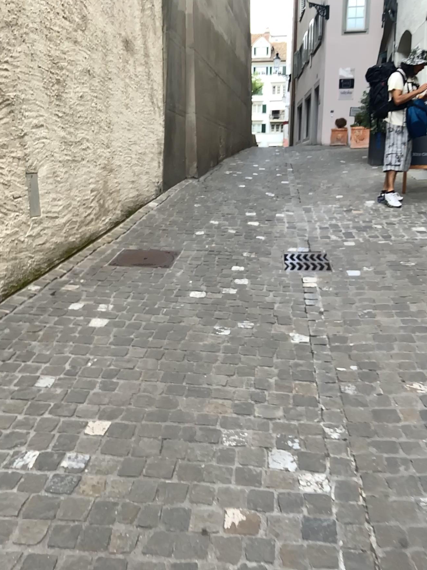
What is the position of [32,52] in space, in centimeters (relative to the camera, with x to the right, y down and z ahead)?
(-121, -156, 354)

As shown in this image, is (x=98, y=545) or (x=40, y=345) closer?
(x=98, y=545)

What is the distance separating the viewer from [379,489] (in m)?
1.80

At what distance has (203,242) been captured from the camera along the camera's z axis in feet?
15.4

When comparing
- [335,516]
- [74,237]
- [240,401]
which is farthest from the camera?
[74,237]

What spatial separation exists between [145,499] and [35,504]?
0.36 meters

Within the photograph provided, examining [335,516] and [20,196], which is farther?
[20,196]

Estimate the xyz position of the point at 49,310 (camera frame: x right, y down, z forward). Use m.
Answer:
(-1.00, 0.16, 3.20)

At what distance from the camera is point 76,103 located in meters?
4.17

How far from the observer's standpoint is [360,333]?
2.95 m

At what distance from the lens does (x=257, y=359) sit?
2674mm

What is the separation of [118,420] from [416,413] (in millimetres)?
1248

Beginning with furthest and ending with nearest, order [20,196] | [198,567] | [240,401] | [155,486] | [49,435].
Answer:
[20,196]
[240,401]
[49,435]
[155,486]
[198,567]

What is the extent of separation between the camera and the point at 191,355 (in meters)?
2.71

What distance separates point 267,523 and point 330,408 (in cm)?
73

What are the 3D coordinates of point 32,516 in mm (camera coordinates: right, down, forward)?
(-576, 737, 1678)

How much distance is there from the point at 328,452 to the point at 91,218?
3175 millimetres

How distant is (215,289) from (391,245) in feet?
6.07

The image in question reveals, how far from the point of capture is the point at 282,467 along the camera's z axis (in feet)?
6.24

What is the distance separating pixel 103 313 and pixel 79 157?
1650 mm

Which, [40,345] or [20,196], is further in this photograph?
[20,196]

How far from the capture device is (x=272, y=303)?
3.37 m

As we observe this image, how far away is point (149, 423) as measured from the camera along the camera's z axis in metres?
2.15
